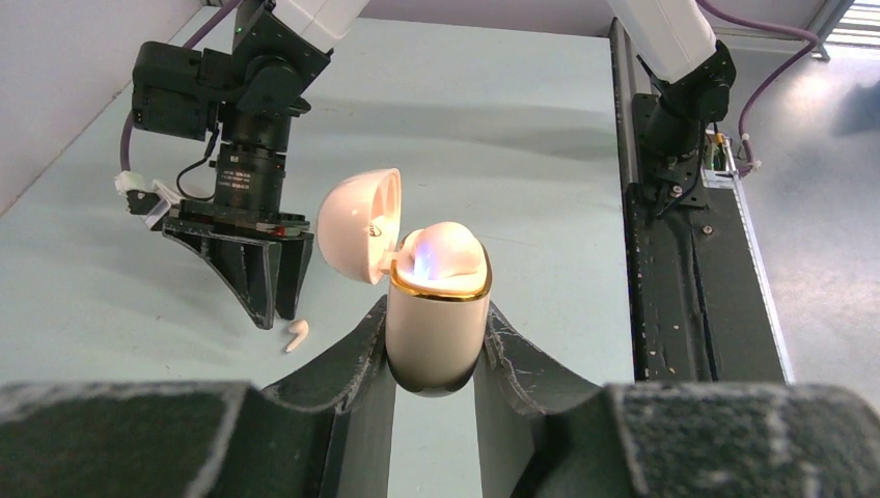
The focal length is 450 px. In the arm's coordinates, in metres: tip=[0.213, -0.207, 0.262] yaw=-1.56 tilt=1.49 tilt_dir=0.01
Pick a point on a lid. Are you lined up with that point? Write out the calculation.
Lid: pixel (358, 213)
Where the gripper would land, going straight down: (452, 458)
Error right in the picture ≈ -0.013 m
Error up in the picture ≈ -0.014 m, ignoring height (the point only appears above the landing spot because of the viewpoint)
Picture right, in the arm's axes = (cos(yaw), sin(yaw)) = (cos(-1.56), sin(-1.56)) = (0.011, -1.000)
Picture up, in the arm's axes = (-sin(yaw), cos(yaw)) = (1.000, 0.011)
Move = error right · picture right + error up · picture up = -0.013 · (0.011, -1.000) + (-0.014) · (1.000, 0.011) = (-0.014, 0.013) m
Goal = tip + move = (0.213, -0.207) + (-0.014, 0.013) = (0.199, -0.194) m
Length of the move = √((-0.014)² + 0.013²) = 0.019 m
Lined up (within 0.02 m)? 0.019 < 0.02, so yes
